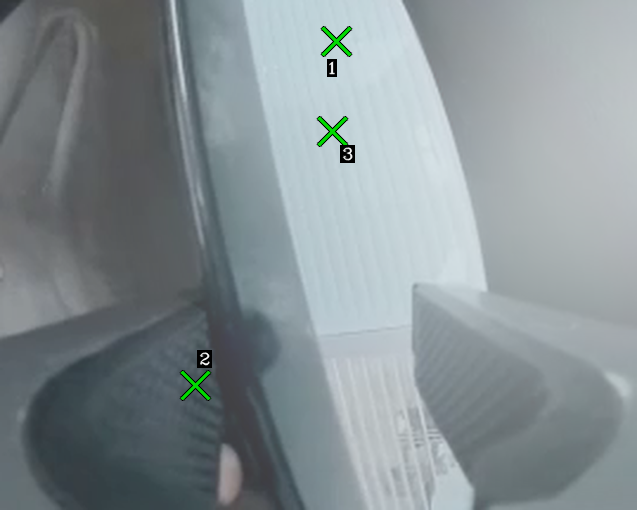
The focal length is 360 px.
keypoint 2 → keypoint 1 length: 46.2 centimeters
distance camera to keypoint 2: 8.9 centimeters
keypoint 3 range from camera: 45.3 centimeters
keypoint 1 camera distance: 42.1 centimeters
